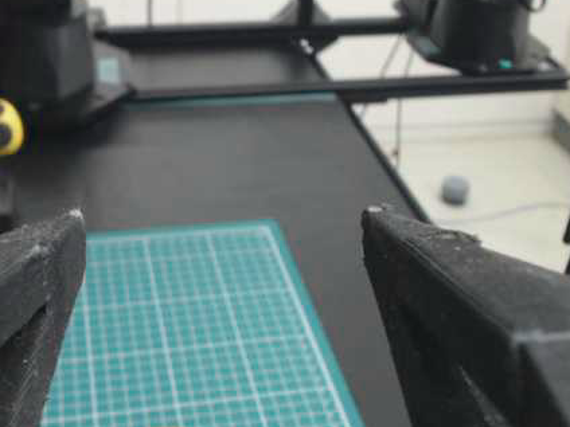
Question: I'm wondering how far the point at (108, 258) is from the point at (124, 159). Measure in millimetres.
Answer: 146 mm

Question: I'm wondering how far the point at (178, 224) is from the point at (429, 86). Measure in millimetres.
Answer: 367 mm

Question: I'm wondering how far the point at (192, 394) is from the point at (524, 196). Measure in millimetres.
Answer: 1714 mm

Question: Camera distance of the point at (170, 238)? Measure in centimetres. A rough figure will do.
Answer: 66 cm

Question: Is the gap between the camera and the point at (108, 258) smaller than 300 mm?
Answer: no

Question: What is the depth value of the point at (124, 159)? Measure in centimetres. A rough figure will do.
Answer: 75 cm

